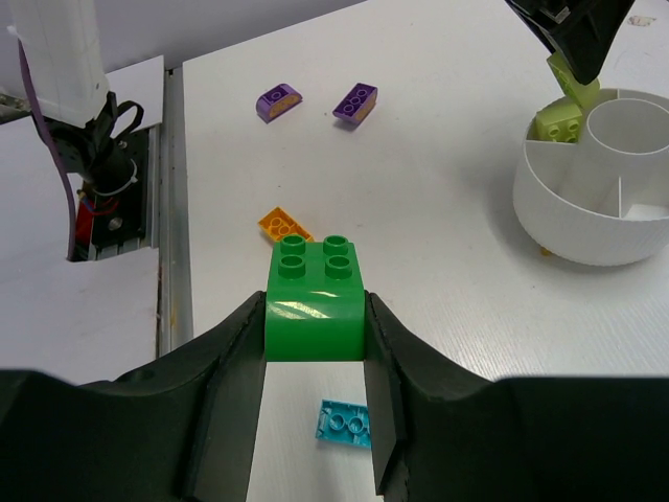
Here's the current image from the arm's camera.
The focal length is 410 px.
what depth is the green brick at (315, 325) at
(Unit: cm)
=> About 12.7 cm.
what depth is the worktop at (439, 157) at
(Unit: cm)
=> About 49.3 cm.
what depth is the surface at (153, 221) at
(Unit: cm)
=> About 53.1 cm.
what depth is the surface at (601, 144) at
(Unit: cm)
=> About 31.5 cm.
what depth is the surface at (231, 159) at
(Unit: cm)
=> About 56.2 cm.
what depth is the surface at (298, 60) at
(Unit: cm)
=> About 65.1 cm.
